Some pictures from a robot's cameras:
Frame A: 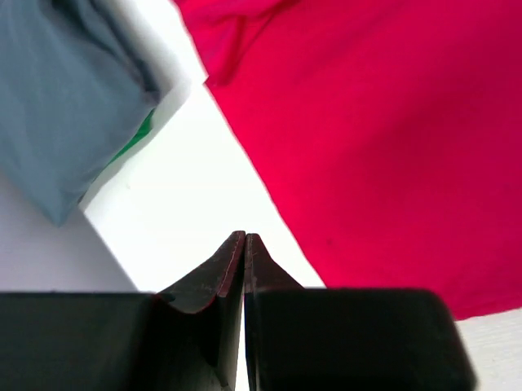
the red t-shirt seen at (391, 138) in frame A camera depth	0.273 m
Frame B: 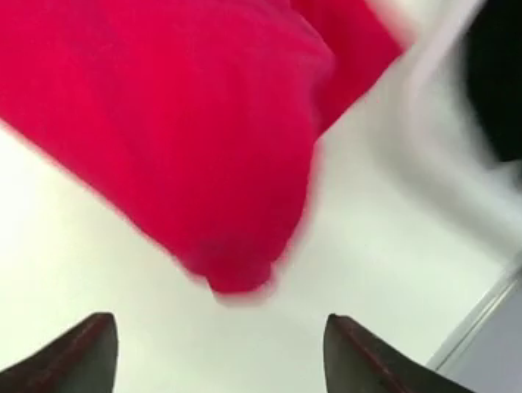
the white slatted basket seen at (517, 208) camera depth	0.442 m
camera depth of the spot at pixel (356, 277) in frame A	0.324 m
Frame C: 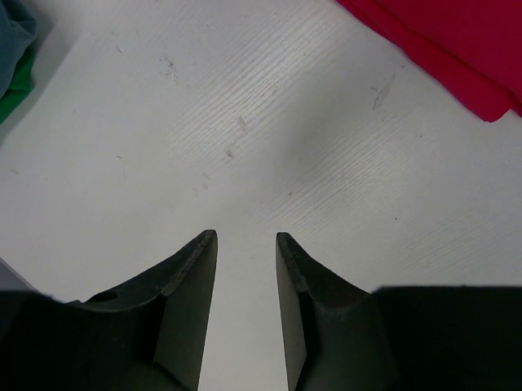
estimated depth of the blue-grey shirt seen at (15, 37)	0.213 m
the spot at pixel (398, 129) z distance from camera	0.249 m
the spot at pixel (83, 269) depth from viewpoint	0.336 m
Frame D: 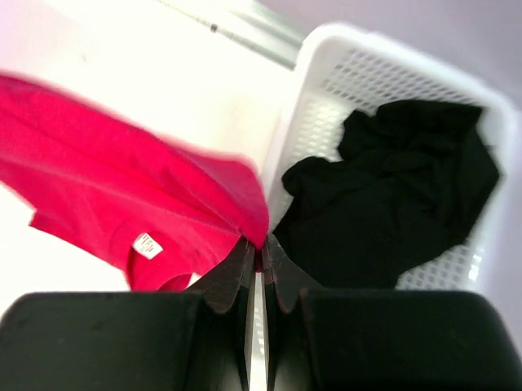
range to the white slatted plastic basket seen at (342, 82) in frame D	0.381 m
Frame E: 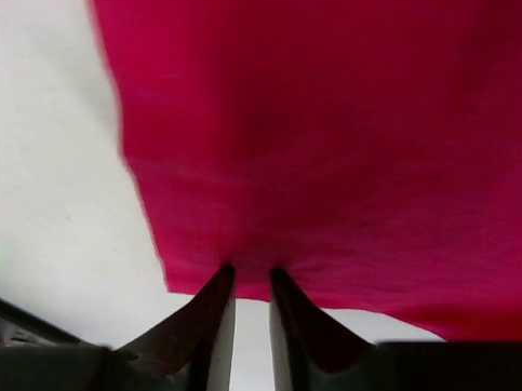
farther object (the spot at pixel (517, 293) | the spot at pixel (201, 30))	The spot at pixel (517, 293)
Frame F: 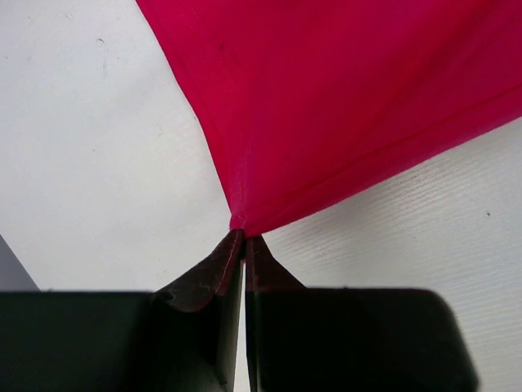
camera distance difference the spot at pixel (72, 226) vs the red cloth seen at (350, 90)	0.087 m
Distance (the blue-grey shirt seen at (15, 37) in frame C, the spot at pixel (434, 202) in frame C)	0.335 m
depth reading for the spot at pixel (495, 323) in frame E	0.139 m
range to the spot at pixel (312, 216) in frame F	0.199 m
